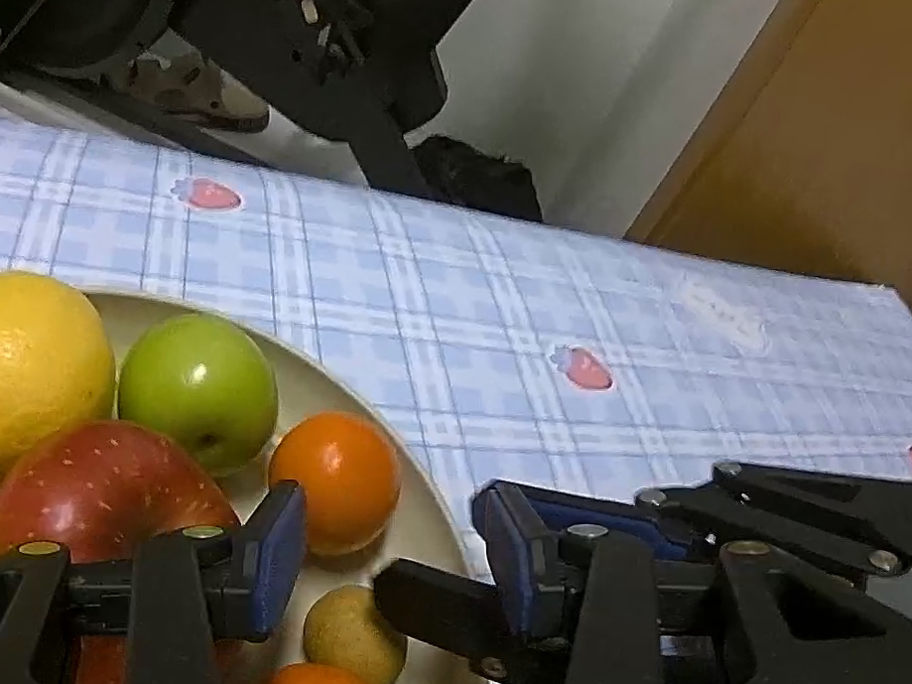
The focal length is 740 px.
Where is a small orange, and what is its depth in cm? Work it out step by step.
Position in the image: (346, 466)
Endpoints: (304, 420), (375, 538)
Size in pixels = sqrt((375 - 304)**2 + (538 - 420)**2) = 138 px
Real size ~ 3.6 cm
Depth = focal length * real size / size in pixels = 740 * 3.6 / 138 = 19.3 cm
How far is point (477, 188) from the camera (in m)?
1.099
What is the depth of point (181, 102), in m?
1.142
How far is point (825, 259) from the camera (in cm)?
56.3
